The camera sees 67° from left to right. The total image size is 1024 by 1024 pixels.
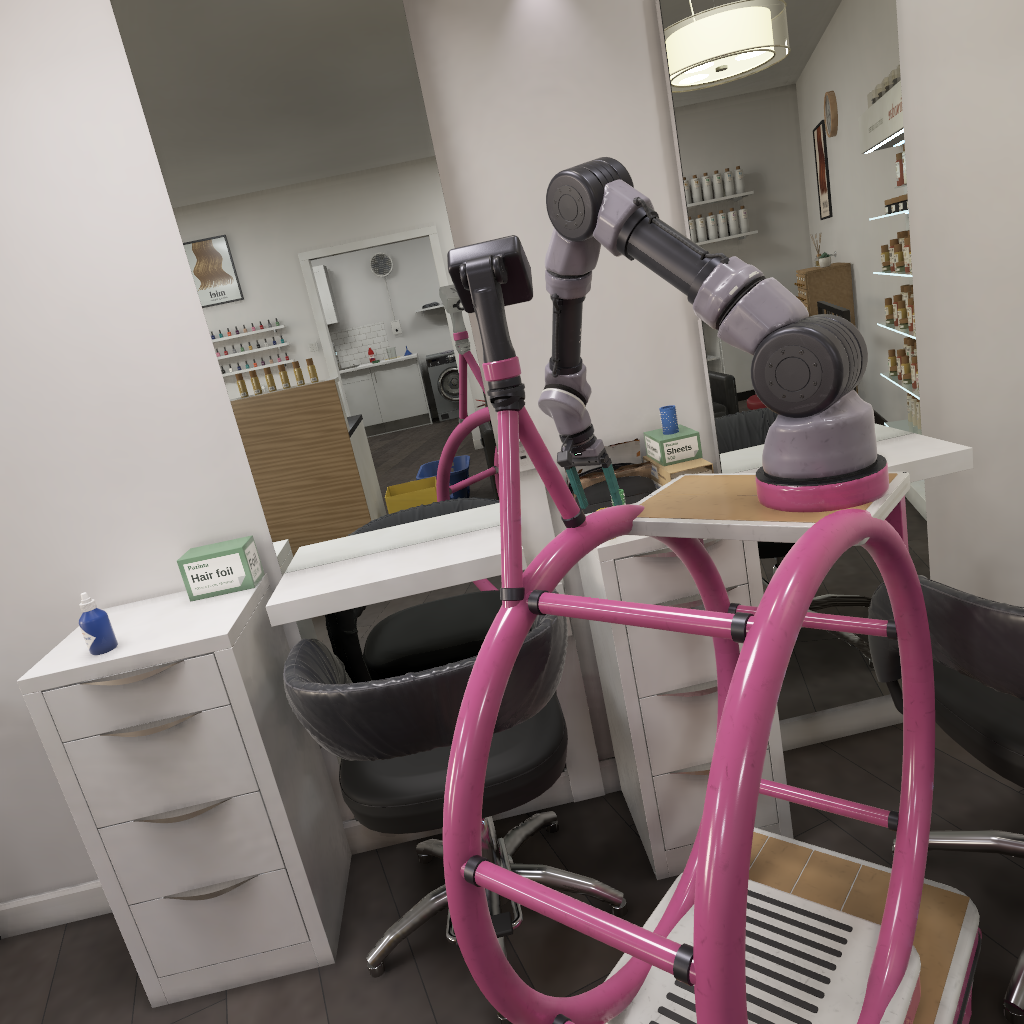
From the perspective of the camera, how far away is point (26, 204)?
1657mm

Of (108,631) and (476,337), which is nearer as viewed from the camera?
(108,631)

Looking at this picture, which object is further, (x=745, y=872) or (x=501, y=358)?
(x=501, y=358)

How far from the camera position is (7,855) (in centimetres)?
203.2

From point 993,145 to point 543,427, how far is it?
1257 millimetres

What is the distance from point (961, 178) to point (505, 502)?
1.574 meters

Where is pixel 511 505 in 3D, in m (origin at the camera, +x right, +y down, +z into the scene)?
(-0.001, -0.009, 1.007)

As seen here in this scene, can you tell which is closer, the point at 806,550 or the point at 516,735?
the point at 806,550

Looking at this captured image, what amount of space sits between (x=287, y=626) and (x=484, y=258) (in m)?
1.274

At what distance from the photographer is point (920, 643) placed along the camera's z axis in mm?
1239

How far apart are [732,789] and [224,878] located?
1.380m

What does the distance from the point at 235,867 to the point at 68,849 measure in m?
0.696

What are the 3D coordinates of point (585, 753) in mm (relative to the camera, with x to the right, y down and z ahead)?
(201, 661, 2105)

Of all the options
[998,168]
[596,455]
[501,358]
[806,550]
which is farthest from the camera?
[998,168]

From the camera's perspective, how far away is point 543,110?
5.615ft

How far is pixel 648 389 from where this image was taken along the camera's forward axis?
1.891 metres

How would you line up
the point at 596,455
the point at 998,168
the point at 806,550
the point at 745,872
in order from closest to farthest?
the point at 745,872 → the point at 806,550 → the point at 596,455 → the point at 998,168

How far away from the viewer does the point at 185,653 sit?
5.070 ft

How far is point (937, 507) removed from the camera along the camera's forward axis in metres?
2.047

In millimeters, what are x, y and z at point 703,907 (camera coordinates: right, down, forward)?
(178, 368, 715)

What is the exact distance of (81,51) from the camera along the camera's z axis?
159.7 centimetres

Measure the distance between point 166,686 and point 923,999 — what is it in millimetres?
1452

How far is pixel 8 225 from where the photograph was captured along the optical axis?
1663 mm
